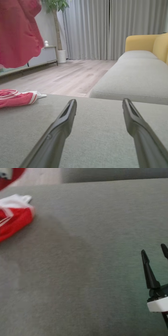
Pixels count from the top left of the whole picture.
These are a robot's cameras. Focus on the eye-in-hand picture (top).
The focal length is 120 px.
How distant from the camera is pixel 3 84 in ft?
6.55

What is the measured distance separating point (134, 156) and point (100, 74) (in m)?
1.97

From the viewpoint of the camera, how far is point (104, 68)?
258.7cm

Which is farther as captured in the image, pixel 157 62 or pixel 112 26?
pixel 112 26

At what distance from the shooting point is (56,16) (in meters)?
3.22

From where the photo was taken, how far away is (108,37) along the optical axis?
345.5 centimetres

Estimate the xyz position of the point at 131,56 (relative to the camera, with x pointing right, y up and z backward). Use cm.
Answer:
(66.5, 38.8, -158.6)

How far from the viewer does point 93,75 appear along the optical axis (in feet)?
6.98

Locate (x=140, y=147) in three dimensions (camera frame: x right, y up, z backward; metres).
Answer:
(0.033, -0.038, -0.063)

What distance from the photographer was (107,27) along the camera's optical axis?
338.0 centimetres

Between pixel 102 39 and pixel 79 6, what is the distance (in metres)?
1.15

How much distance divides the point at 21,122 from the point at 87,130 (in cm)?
19.1

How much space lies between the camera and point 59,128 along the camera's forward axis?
0.08 meters

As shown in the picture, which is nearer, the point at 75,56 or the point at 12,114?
the point at 12,114

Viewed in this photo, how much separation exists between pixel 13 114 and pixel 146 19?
11.885 ft

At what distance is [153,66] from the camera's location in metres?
0.90

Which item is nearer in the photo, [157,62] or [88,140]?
[88,140]
